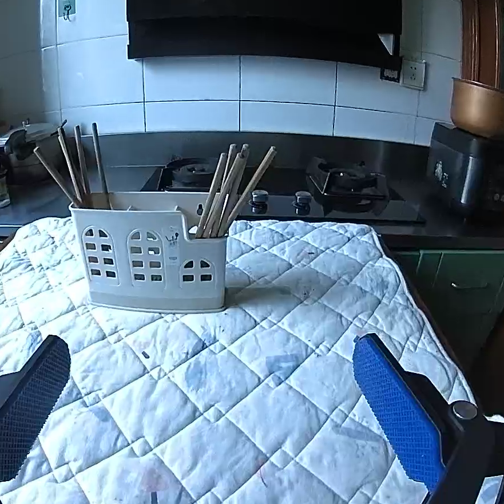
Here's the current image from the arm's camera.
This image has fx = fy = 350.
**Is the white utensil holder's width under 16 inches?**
yes

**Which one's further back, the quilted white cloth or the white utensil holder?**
the white utensil holder

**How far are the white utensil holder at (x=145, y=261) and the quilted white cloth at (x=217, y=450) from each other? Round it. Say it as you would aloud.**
nine inches

